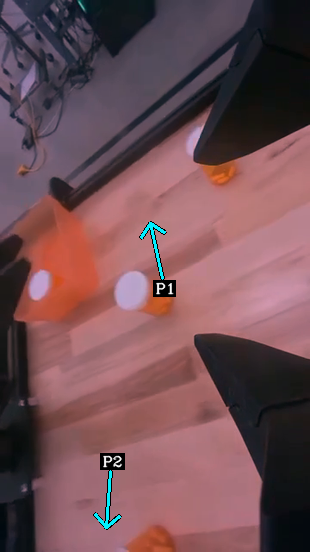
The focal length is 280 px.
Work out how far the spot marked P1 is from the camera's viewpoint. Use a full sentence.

Seen from the camera, the spot marked P1 lies at a depth of 41.9 cm.

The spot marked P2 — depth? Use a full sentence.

The range from the camera to the spot marked P2 is 31.9 cm.

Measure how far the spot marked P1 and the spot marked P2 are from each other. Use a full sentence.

The vector from the spot marked P1 to the spot marked P2 has a length of 38.8 cm.

